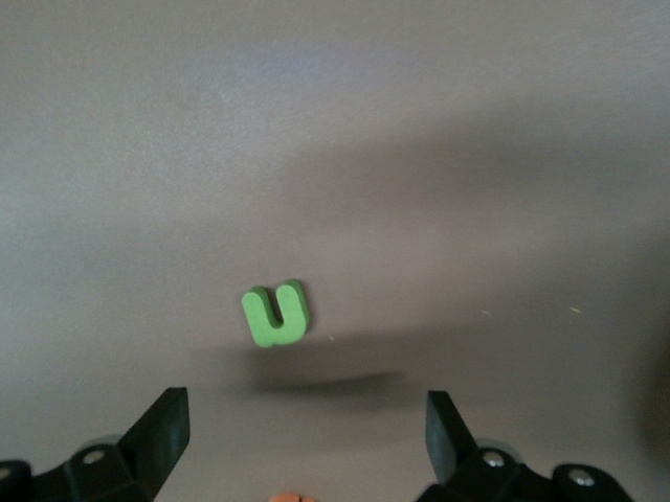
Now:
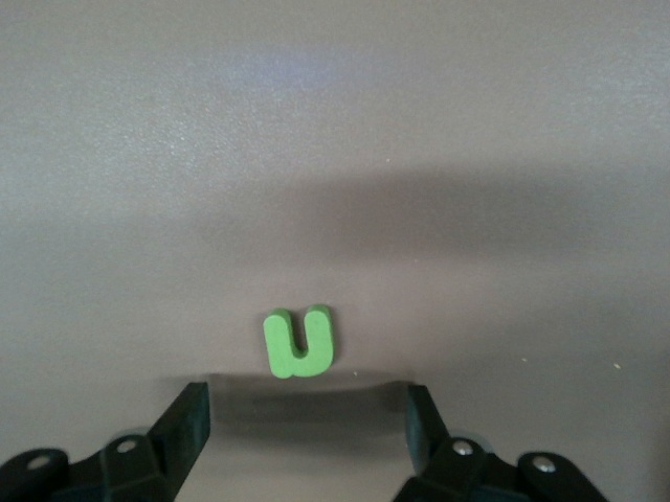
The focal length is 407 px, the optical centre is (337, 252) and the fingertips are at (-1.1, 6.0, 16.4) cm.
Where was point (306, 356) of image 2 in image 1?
[283, 326]
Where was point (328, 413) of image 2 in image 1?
[311, 375]
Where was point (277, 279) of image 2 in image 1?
[251, 260]
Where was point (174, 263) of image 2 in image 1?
[161, 255]
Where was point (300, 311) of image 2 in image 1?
[274, 286]
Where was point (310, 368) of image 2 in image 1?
[287, 336]
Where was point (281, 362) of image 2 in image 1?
[261, 333]
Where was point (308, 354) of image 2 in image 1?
[284, 324]
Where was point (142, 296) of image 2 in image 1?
[139, 287]
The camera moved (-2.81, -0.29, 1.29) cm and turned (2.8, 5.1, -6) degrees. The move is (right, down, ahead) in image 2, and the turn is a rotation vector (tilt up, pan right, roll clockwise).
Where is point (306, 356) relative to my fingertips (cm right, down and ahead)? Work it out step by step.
In image 1: (283, 326)
Lens distortion: small
With the camera's turn undone = (283, 326) rotated by (-2.8, -5.1, 6) degrees = (236, 340)
Disparity in x = 236 - 306 = -70 px
Pixels from centre = 236 - 337 = -101 px
Depth = (focal length * move right - pixels from centre * move ahead) / disparity = (407 * (-2.81) - (-101) * 1.29) / (-70) = (-1143.67 - (-130.29)) / (-70) = -1013.38 / (-70) = 14.5 cm
Right of the camera = (x - centre x) * depth / focal length = (306 - 337) * 14.5 / 407 = -1.1 cm
Down from the camera = (y - centre y) * depth / focal length = (356 - 252) * 14.5 / 407 = 3.7 cm
From the fingertips = (right, down, depth) - fingertips = (-1.1, 3.7, 14.5) - (-1.1, 6.0, 16.4) = (0.0, -2.3, -1.9) cm
Is that point where the fingertips would close? no
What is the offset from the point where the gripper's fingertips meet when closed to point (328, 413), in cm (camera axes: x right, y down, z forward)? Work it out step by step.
In image 1: (311, 375)
Lens distortion: small
With the camera's turn undone = (311, 375) rotated by (-2.8, -5.1, 6) degrees = (259, 393)
Disparity in x = 259 - 328 = -69 px
Pixels from centre = 259 - 337 = -78 px
Depth = (focal length * move right - pixels from centre * move ahead) / disparity = (407 * (-2.81) - (-78) * 1.29) / (-69) = (-1143.67 - (-100.62)) / (-69) = -1043.05 / (-69) = 15.1 cm
Right of the camera = (x - centre x) * depth / focal length = (328 - 337) * 15.1 / 407 = -0.3 cm
Down from the camera = (y - centre y) * depth / focal length = (413 - 252) * 15.1 / 407 = 6.0 cm
From the fingertips = (right, down, depth) - fingertips = (-0.3, 6.0, 15.1) - (-1.1, 6.0, 16.4) = (0.8, 0.0, -1.3) cm
Is that point where the fingertips would close? yes
